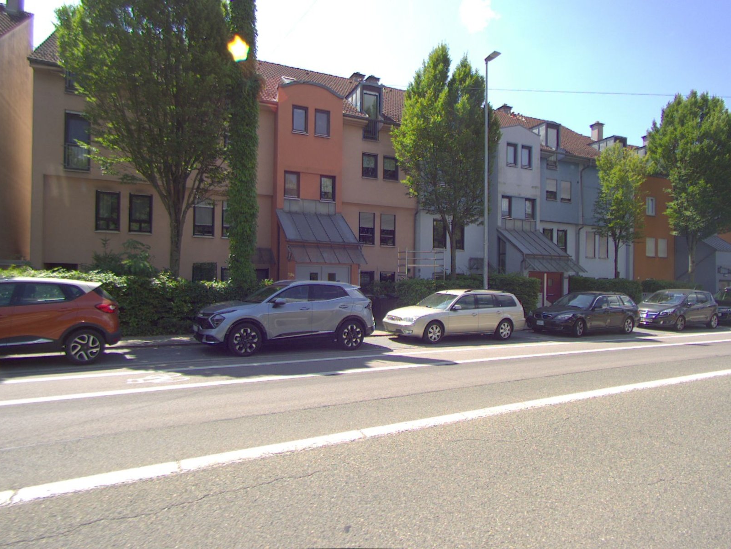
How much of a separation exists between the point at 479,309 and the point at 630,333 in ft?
19.6

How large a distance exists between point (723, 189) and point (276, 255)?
2500cm

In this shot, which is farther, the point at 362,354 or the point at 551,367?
the point at 362,354

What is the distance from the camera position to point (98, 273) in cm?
1174

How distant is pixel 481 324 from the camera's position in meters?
13.7

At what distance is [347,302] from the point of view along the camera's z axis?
36.7 ft

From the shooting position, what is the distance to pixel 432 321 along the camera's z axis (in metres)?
12.8

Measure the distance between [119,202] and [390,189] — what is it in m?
11.8

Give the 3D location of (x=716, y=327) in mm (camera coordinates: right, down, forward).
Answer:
(13763, 2007, 18070)

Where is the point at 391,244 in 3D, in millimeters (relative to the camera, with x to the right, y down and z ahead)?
(1273, -1396, 22205)

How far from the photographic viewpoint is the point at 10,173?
18.4 metres

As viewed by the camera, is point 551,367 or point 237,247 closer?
point 551,367

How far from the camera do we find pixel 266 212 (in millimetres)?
19465

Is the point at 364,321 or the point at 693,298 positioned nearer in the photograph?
the point at 364,321

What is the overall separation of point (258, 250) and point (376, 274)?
5.89 m

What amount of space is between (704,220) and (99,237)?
3154 centimetres

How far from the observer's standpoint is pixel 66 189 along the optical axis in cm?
1632

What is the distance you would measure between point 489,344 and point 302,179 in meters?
11.0

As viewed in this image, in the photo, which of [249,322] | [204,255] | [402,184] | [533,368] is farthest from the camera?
[402,184]

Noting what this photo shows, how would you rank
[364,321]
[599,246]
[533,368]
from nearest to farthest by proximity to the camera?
[533,368]
[364,321]
[599,246]

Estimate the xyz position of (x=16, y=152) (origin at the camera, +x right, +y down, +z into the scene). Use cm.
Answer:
(-1517, -508, 1914)

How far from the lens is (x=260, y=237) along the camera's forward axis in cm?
1936

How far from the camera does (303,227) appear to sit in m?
17.9
